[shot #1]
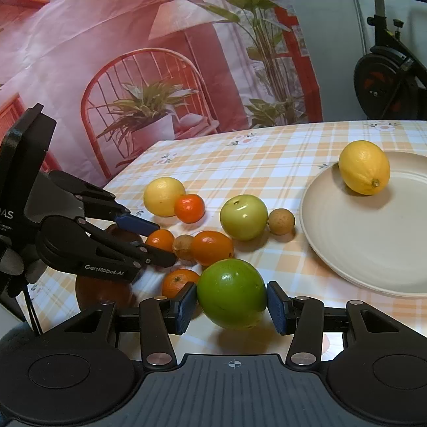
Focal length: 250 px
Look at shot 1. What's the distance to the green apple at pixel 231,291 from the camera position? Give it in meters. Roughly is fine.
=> 0.13 meters or so.
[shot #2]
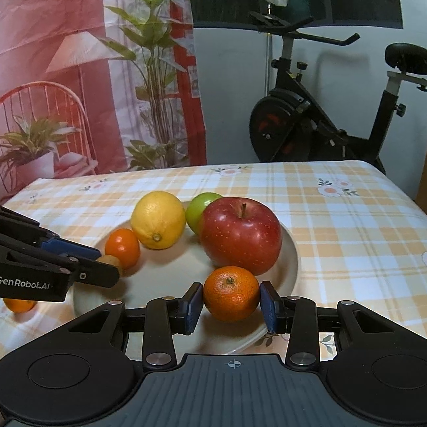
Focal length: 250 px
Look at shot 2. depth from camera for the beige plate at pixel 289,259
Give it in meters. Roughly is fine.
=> I'd estimate 0.19 meters.
